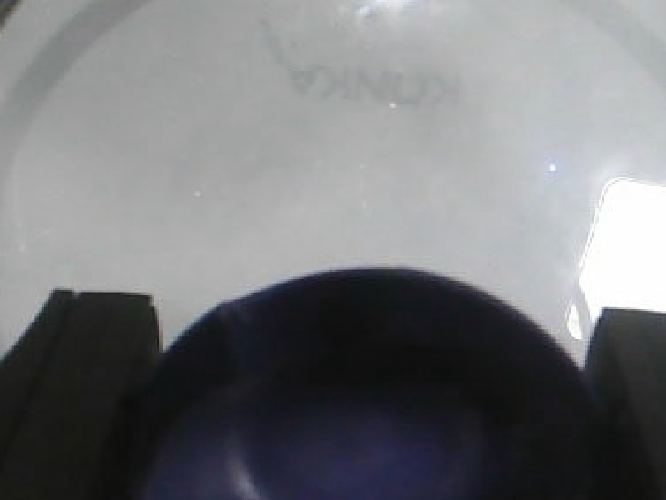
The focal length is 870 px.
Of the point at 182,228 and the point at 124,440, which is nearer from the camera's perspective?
the point at 124,440

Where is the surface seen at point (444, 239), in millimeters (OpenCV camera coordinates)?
(22, -2, 175)

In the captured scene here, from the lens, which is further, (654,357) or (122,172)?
(122,172)

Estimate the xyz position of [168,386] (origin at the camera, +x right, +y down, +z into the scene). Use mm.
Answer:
(-21, 17, 115)

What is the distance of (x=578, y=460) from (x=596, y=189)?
6.6 cm

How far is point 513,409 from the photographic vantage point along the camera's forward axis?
0.112m

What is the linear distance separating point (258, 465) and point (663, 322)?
5.8 cm

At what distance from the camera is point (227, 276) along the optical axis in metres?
0.180

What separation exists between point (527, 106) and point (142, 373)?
0.091m

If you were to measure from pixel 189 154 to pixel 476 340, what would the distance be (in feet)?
0.267

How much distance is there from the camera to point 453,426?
0.113 meters

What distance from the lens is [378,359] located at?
0.114 m

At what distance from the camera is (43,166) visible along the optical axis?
17.5cm

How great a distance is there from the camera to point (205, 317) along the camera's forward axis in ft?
0.384

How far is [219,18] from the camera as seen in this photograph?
0.162 meters

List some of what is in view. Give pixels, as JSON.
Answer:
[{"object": "glass lid", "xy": [375, 128]}]

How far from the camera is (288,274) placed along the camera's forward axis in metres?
0.179
